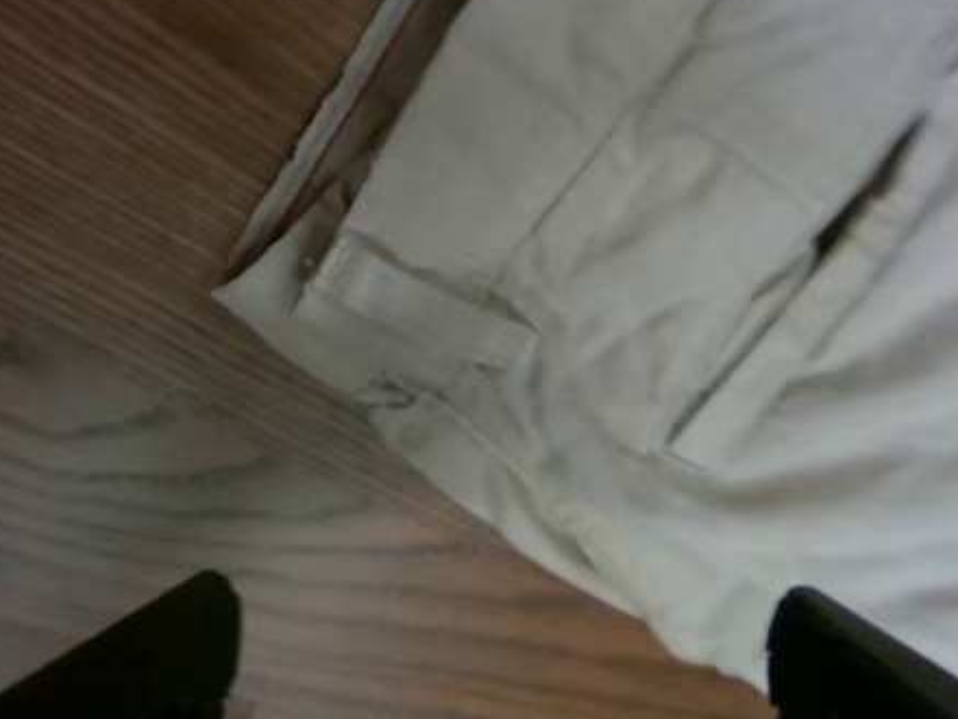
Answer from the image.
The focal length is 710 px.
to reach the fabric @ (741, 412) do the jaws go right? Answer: Yes
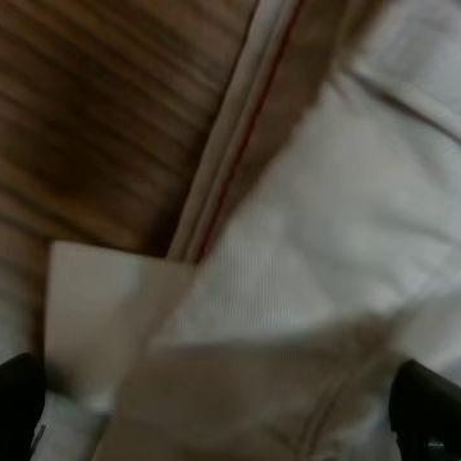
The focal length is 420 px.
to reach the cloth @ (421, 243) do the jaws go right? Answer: Yes
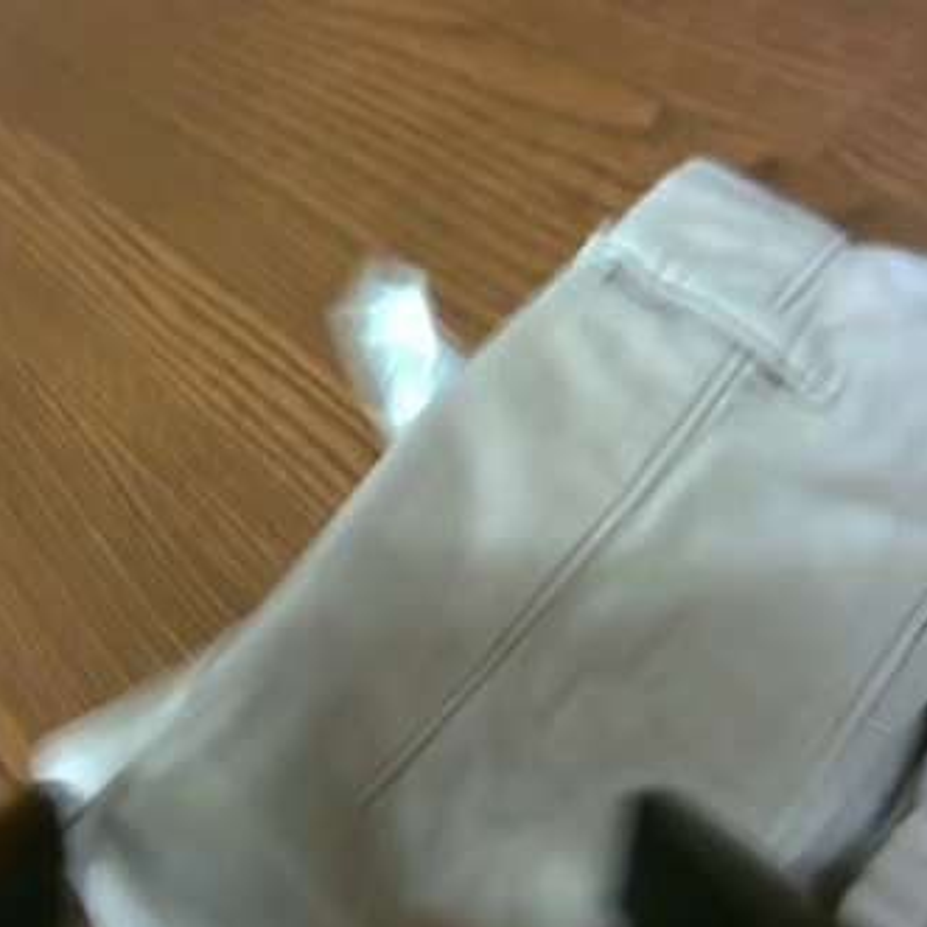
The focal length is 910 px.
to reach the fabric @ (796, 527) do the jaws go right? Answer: Yes
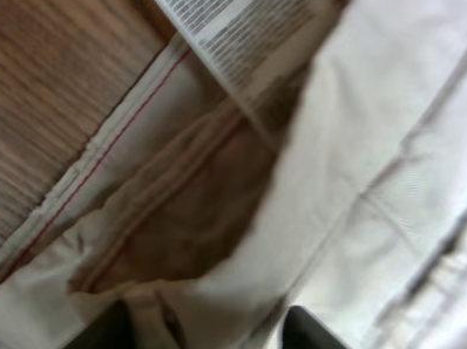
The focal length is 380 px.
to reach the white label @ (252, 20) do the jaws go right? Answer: Yes
